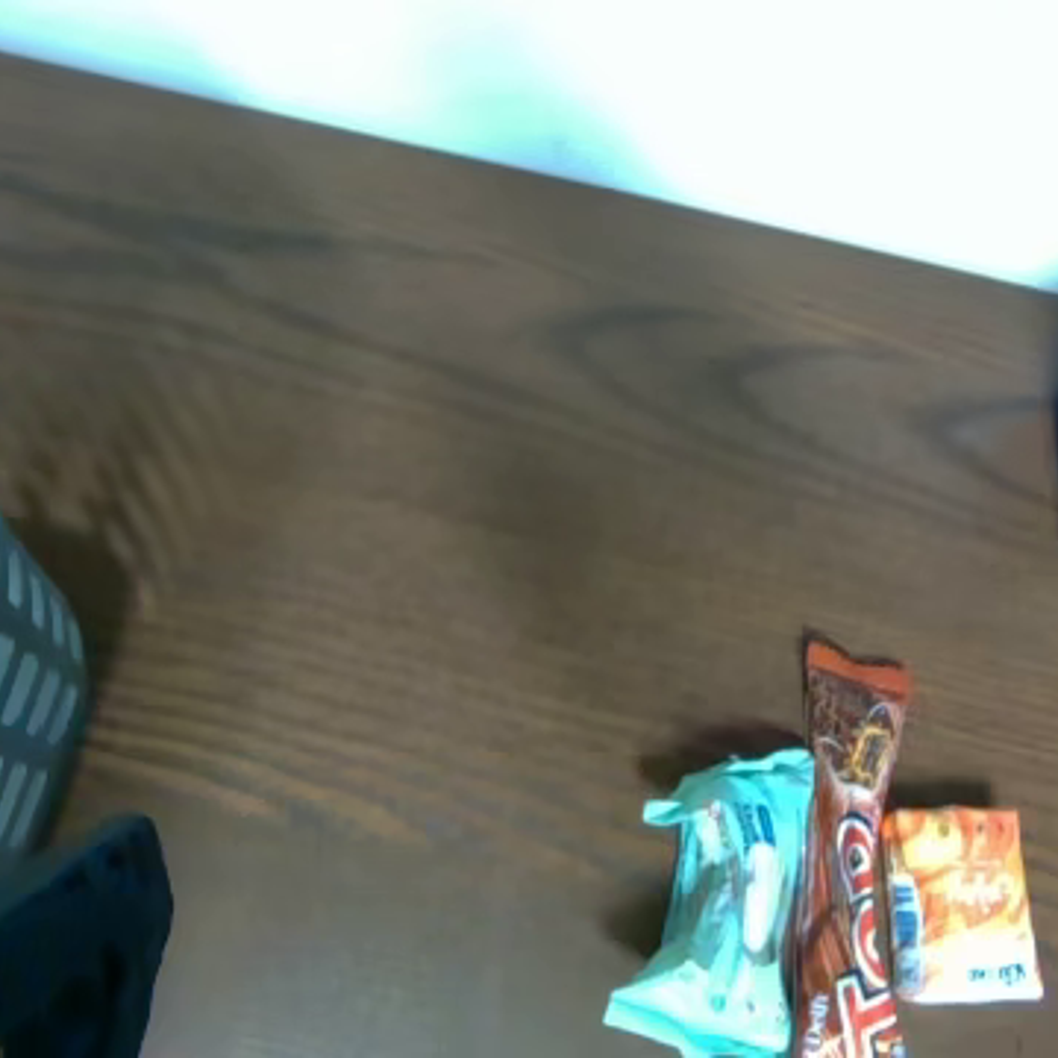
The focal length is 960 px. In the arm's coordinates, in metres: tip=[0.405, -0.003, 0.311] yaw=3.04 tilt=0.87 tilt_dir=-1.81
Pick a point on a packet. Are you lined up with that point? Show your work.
Packet: pixel (703, 1000)
Going straight down, the gripper lands at: (495, 917)
Gap right in the picture ≈ 0.075 m
Gap up in the picture ≈ -0.029 m
Picture right, in the arm's axes = (cos(yaw), sin(yaw)) = (cos(3.04), sin(3.04)) = (-0.995, 0.101)
Picture up, in the arm's axes = (-sin(yaw), cos(yaw)) = (-0.101, -0.995)
Move = gap right × picture right + gap up × picture up = 0.075 × (-0.995, 0.101) + (-0.029) × (-0.101, -0.995) = (-0.072, 0.036) m
New position = tip + move = (0.405, -0.003) + (-0.072, 0.036) = (0.333, 0.033) m
Distance to move = √((-0.072)² + 0.036²) = 0.080 m
Lined up (within 0.02 m)? 0.080 ≥ 0.02, so no
